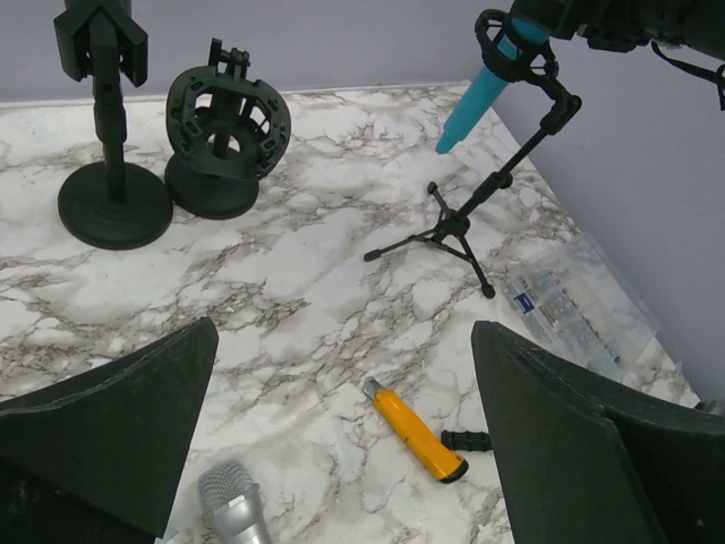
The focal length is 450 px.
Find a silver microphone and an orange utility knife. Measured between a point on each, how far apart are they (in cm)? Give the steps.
Silver microphone: pixel (228, 487), depth ≈ 36.1 cm
Orange utility knife: pixel (446, 465), depth ≈ 46.9 cm
Gap in the image plane ≈ 20.1 cm
Depth gap = 46.9 − 36.1 = 10.8 cm
Straight-line distance = √(gap in the image plane² + depth gap²) = √(20.1² + 10.8²) = 22.8 cm
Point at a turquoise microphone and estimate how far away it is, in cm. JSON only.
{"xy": [487, 85], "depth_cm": 47.4}
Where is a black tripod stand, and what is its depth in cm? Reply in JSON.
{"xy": [454, 223], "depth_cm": 57.9}
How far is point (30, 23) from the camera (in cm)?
44.3
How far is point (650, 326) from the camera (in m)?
0.75
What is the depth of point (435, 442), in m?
0.48
